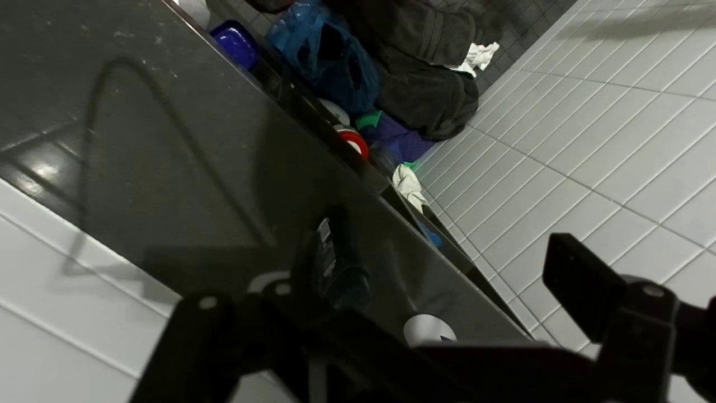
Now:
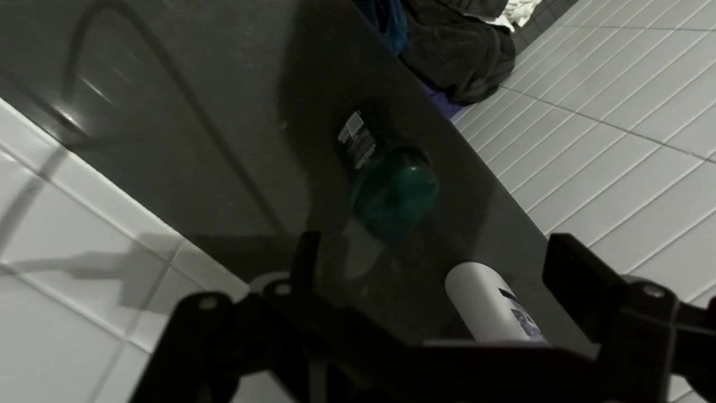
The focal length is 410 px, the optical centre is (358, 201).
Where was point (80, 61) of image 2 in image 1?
[124, 196]
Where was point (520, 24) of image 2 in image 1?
[482, 68]
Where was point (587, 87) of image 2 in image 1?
[537, 131]
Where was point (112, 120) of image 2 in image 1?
[146, 232]
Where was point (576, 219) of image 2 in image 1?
[525, 256]
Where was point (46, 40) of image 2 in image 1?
[100, 183]
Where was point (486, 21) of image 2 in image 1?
[451, 68]
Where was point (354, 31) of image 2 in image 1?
[321, 163]
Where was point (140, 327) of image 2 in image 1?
hidden
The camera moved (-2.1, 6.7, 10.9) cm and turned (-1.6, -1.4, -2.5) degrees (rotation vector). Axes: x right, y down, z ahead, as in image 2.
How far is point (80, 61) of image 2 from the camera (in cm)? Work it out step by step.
Same point in image 1: (124, 196)
Lens distortion: small
With the camera's turn undone = (124, 196) rotated by (1.6, 1.4, 2.5) degrees = (138, 175)
Disparity in y = 175 - 61 = 114 px
Pixels from centre = 175 - 201 = -26 px
Depth = (focal length * move down - pixels from centre * move ahead) / disparity = (410 * 6.7 - (-26) * 10.9) / 114 = (2747 - (-283.4)) / 114 = 3030.4 / 114 = 26.6 cm
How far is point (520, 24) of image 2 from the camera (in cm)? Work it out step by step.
Same point in image 1: (482, 68)
Lens distortion: small
With the camera's turn undone = (482, 68) rotated by (1.6, 1.4, 2.5) degrees = (500, 60)
Disparity in y = 60 - 24 = 36 px
Pixels from centre = 60 - 201 = -141 px
Depth = (focal length * move down - pixels from centre * move ahead) / disparity = (410 * 6.7 - (-141) * 10.9) / 36 = (2747 - (-1536.9)) / 36 = 4283.9 / 36 = 119.0 cm
